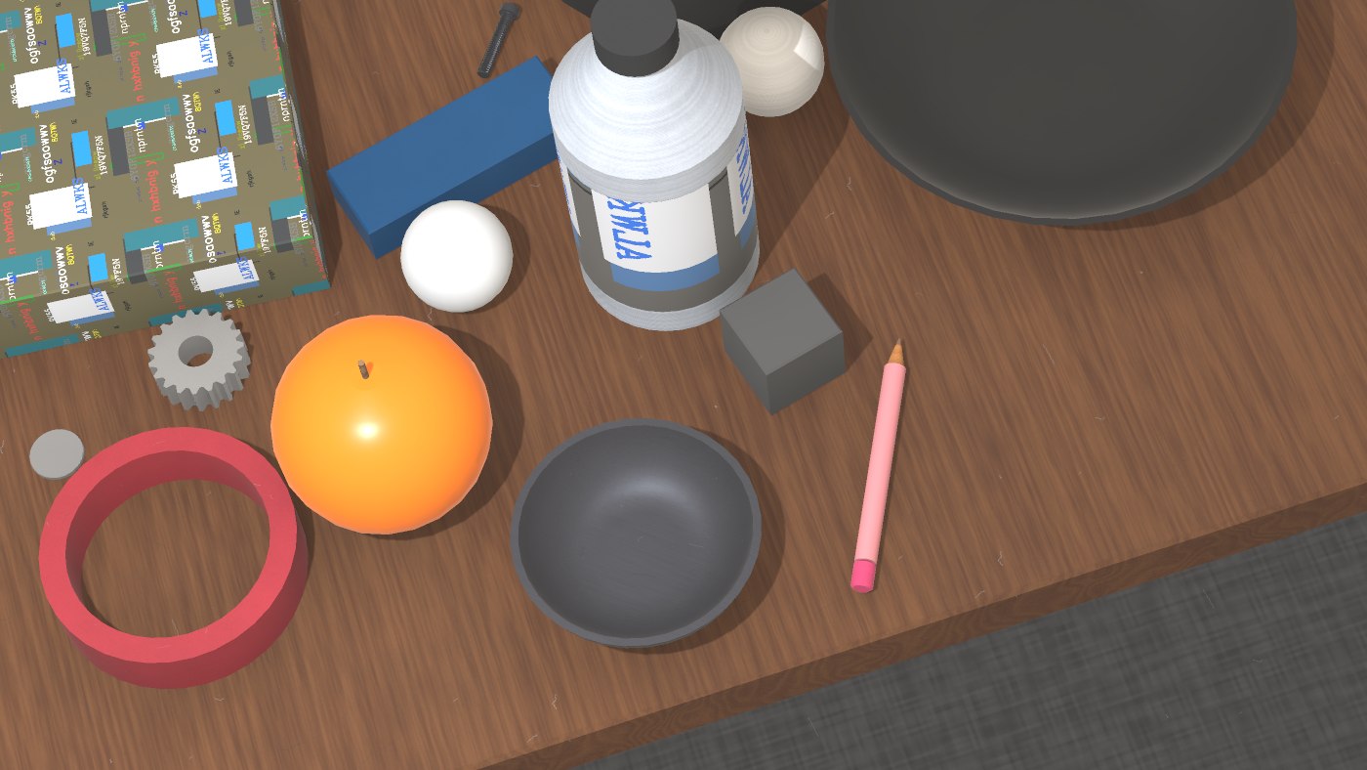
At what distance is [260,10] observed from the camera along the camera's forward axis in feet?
4.29

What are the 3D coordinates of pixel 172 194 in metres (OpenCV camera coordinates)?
(-0.195, -0.073, 1.270)

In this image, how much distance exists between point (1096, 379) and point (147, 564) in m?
0.36

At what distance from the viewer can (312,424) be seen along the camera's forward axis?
1187 millimetres

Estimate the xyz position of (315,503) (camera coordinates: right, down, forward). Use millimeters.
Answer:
(-133, 43, 1202)

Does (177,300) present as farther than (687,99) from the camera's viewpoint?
Yes

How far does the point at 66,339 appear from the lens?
1285 mm

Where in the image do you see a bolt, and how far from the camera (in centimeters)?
(498, 37), 133.4 centimeters

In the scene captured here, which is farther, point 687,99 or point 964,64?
point 964,64

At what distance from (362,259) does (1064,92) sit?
283 millimetres

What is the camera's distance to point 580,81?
3.851 feet

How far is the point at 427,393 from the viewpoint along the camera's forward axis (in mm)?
1187

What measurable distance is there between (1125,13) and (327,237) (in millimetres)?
328

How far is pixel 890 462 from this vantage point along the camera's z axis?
1.23m

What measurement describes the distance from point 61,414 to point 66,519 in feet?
0.21

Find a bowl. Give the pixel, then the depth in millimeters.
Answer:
(636,533), 1228 millimeters

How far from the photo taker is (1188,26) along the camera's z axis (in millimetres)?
1312

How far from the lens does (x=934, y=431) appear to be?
1.24 m

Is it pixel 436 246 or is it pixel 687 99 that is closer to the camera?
pixel 687 99
